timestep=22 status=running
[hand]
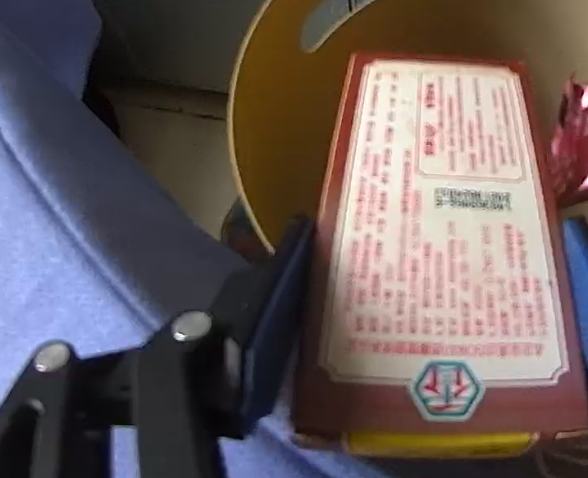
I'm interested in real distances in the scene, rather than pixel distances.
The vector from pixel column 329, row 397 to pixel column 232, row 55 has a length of 26.6 inches.
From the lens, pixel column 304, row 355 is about 4.0 inches away.
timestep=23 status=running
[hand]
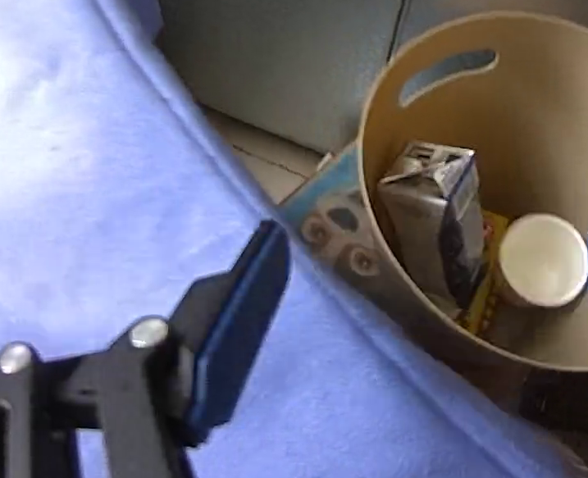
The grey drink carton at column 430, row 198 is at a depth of 11.3 inches.
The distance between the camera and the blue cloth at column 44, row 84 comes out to 7.2 inches.
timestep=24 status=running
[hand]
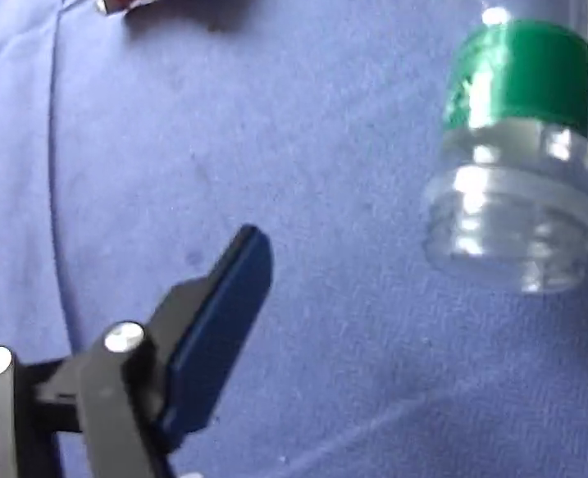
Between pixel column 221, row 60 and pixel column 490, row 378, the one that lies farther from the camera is pixel column 221, row 60.
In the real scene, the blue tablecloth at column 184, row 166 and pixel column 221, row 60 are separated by 2.0 inches, point to point.
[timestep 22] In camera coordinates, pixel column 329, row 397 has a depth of 3.9 inches.
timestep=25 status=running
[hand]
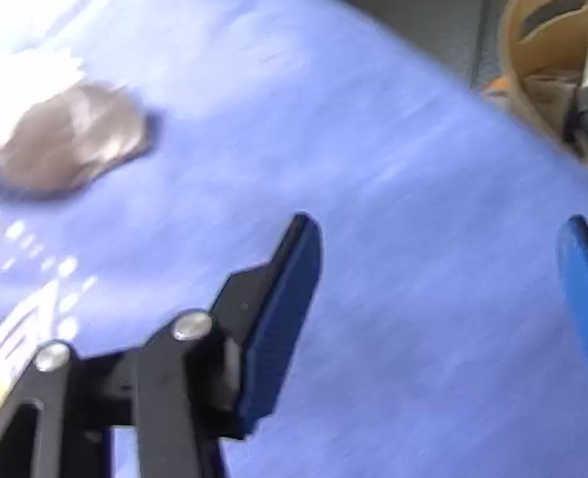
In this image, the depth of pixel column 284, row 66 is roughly 8.0 inches.
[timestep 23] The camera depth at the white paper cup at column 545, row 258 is 13.5 inches.
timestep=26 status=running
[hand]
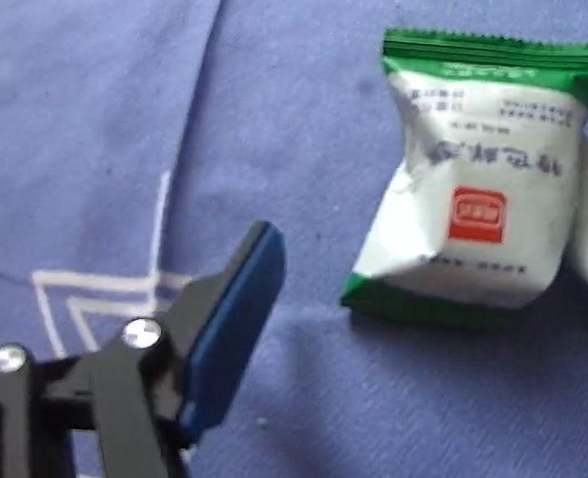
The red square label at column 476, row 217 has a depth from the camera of 4.2 inches.
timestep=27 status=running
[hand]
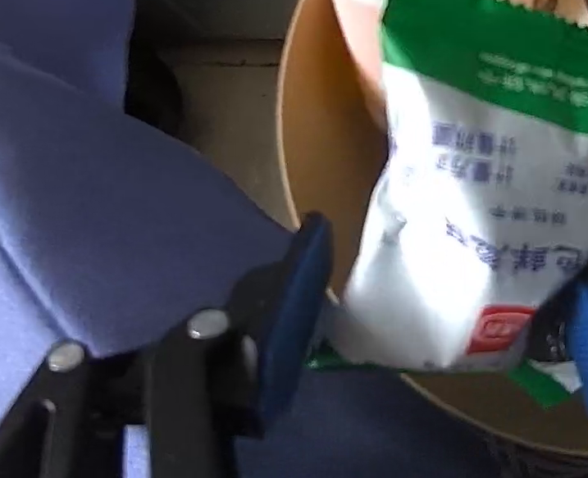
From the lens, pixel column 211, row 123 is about 34.8 inches away.
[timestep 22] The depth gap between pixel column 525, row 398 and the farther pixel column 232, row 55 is 24.0 inches.
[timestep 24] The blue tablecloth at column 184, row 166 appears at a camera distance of 7.4 inches.
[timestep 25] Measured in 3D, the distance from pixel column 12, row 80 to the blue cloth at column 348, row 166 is 6.3 inches.
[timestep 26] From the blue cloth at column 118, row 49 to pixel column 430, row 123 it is 5.2 inches.
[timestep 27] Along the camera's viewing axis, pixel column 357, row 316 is 3.9 inches out.
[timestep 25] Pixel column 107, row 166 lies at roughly 7.8 inches from the camera.
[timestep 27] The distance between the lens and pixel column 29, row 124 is 6.6 inches.
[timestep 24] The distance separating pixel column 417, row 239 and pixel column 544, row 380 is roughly 2.2 inches.
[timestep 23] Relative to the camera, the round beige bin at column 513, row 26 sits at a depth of 10.4 inches.
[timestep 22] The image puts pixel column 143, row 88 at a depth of 37.9 inches.
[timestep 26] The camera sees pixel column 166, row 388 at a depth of 3.1 inches.
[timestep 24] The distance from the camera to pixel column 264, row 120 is 7.2 inches.
